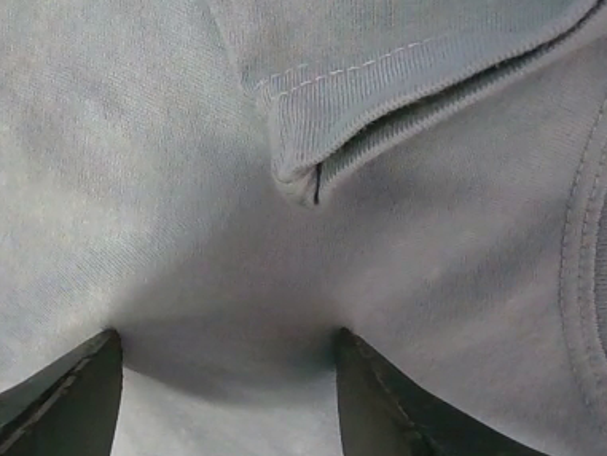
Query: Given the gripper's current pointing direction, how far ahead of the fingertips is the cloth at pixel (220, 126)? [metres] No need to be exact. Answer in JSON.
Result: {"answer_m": 0.02}
